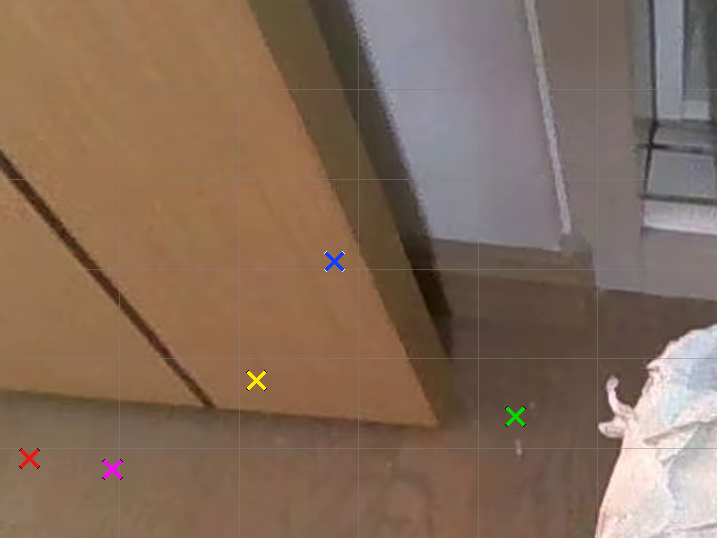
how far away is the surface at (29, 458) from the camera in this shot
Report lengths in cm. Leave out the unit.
82.9
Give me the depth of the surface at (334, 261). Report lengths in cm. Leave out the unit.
61.3
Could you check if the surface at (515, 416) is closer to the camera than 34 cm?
no
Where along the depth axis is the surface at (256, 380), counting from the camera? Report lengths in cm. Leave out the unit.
75.7
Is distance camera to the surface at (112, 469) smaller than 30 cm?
no
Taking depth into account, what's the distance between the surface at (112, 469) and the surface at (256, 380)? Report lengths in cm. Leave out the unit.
12.7
